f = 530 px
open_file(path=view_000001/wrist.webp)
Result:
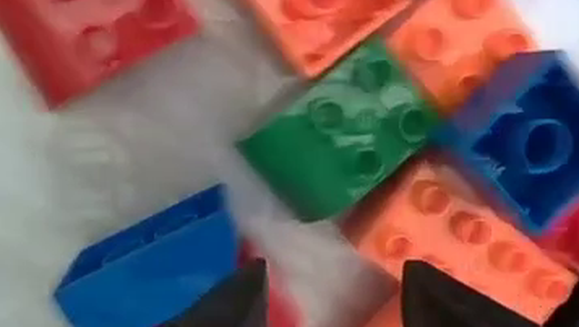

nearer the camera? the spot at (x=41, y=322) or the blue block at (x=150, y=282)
blue block at (x=150, y=282)
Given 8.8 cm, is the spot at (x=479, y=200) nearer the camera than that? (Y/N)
N
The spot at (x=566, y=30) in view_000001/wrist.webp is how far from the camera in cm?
17
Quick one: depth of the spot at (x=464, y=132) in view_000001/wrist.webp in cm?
13
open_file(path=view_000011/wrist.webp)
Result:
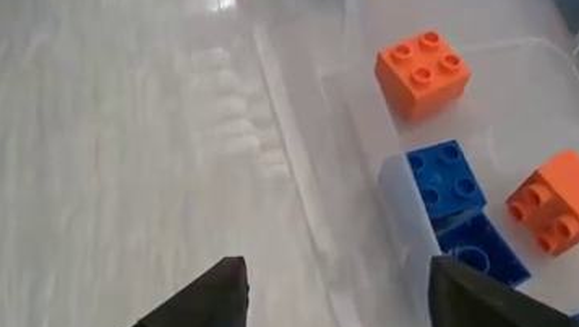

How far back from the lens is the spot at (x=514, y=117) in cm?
27
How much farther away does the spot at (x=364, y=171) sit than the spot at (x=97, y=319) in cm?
4
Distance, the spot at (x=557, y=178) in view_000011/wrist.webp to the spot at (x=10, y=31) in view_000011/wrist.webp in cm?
28
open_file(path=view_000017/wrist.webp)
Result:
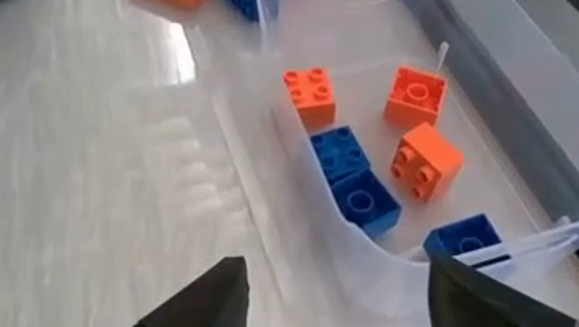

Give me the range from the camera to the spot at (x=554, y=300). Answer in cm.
28
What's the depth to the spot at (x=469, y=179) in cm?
33
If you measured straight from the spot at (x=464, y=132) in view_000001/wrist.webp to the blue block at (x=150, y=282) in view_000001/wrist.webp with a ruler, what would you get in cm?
8
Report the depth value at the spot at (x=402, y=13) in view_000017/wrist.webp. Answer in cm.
42
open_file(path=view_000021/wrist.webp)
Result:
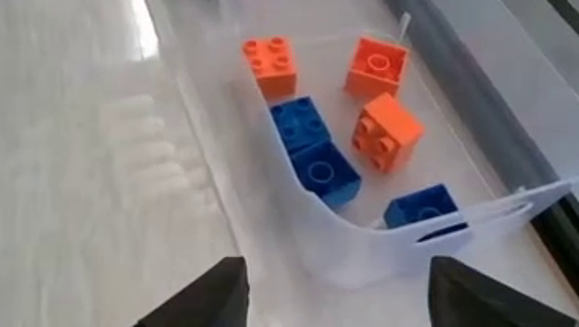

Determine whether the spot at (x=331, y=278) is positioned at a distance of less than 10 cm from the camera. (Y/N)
N
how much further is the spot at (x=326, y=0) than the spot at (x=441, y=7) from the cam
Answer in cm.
6
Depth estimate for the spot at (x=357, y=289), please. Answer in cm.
27
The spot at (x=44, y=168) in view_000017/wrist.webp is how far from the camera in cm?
32
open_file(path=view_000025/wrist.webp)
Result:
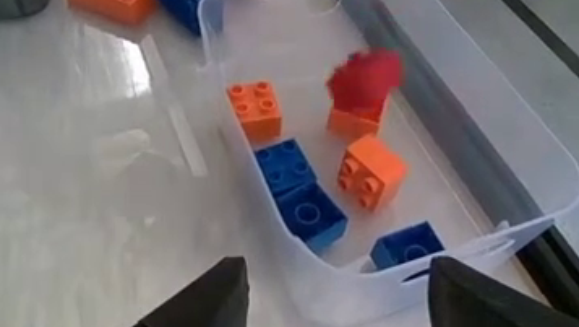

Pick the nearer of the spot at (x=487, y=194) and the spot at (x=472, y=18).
spot at (x=487, y=194)
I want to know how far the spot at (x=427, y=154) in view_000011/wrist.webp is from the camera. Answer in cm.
23
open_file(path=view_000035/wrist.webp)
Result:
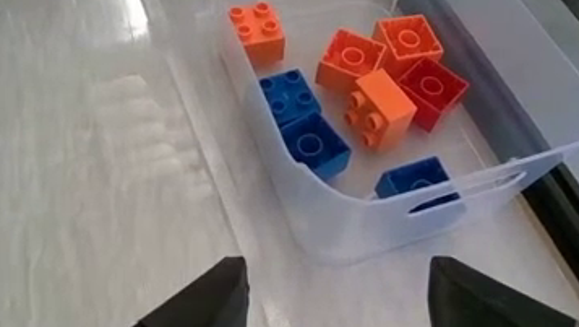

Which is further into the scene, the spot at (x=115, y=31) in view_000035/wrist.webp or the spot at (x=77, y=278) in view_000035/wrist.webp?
spot at (x=115, y=31) in view_000035/wrist.webp
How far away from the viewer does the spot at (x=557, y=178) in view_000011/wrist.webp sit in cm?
21
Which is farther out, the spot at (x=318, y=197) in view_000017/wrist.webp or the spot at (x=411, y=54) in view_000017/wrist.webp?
spot at (x=411, y=54) in view_000017/wrist.webp
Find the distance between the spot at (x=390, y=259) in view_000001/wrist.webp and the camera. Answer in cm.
14
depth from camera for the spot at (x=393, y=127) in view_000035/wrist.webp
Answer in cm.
29
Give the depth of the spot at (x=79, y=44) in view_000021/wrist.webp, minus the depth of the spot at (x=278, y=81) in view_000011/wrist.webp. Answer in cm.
8
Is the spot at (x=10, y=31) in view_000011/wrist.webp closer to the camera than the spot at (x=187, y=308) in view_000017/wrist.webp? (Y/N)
N
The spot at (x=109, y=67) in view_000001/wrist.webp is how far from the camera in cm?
13
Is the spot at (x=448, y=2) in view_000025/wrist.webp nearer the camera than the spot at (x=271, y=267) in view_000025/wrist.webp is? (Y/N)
N
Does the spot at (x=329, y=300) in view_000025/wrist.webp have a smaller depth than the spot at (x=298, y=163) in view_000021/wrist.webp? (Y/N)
Y
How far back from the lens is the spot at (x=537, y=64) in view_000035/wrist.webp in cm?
27
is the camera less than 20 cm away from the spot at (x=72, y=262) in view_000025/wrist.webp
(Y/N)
N
